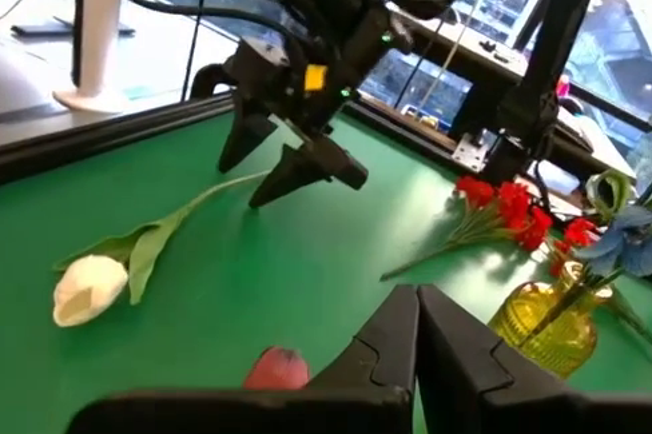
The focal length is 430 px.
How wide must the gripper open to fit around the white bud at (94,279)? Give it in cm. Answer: Roughly 2.9 cm.
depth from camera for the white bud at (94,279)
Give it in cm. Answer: Maybe 24.0 cm.
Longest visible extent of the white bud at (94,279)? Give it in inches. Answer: I'd guess 1.7 in.
